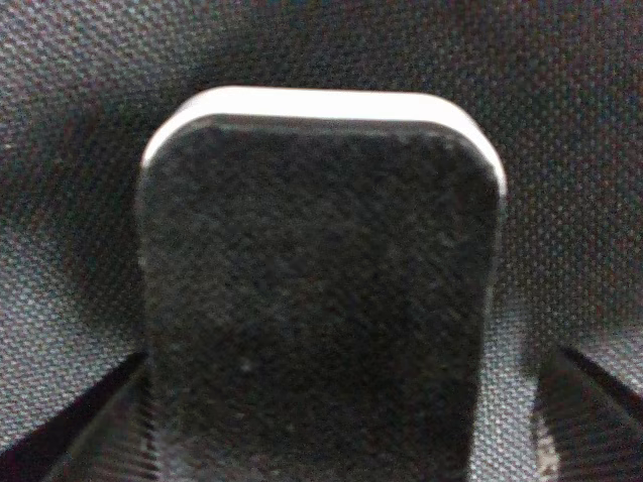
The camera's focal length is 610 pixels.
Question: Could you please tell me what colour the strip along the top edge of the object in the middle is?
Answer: The strip along the top edge is white.

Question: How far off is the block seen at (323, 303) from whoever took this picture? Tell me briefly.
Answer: Roughly 9.4cm from the viewpoint.

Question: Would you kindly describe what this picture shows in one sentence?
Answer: A dark object with rounded corners and a white top edge is seen close up against dark woven fabric, with parts of what look like gripper fingers at the lower left and right.

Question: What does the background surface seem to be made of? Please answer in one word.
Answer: Fabric

